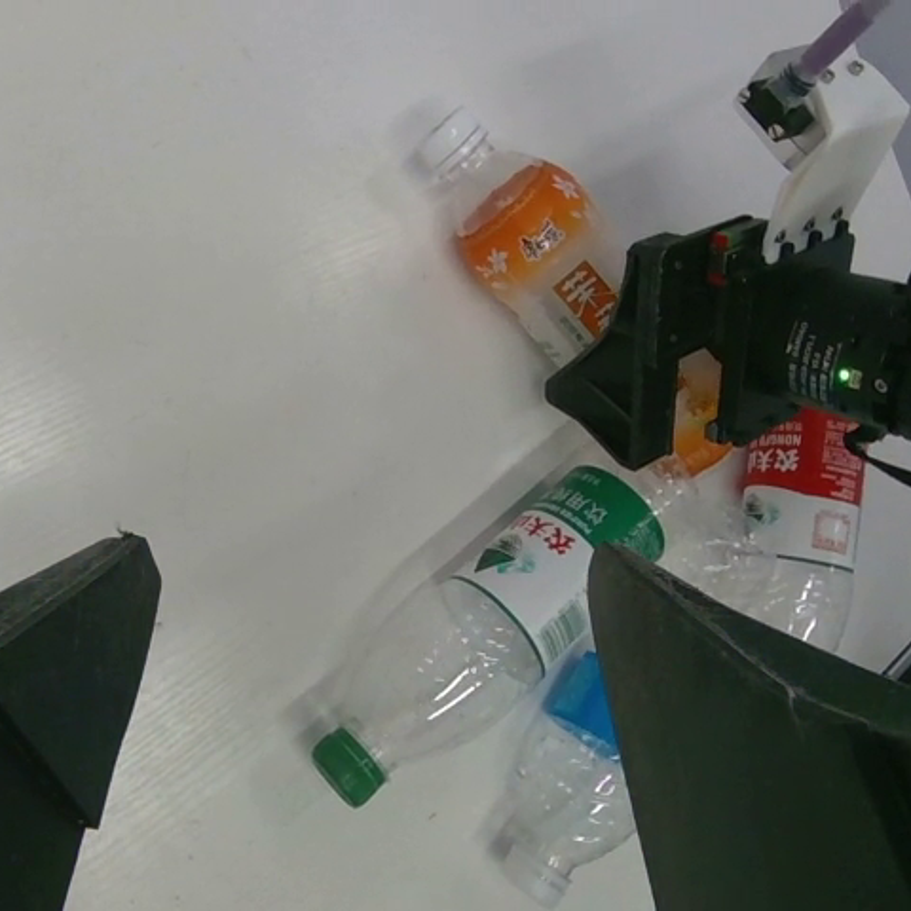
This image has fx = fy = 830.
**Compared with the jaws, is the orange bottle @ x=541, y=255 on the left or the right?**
right

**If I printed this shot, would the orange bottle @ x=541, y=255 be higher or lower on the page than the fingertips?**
Higher.

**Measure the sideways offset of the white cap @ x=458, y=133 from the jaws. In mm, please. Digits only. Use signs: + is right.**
34

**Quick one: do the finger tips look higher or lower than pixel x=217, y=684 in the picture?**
Higher.

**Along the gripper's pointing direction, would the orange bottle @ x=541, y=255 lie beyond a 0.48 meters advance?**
Nope.

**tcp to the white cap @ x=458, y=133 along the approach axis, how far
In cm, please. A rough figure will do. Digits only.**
32

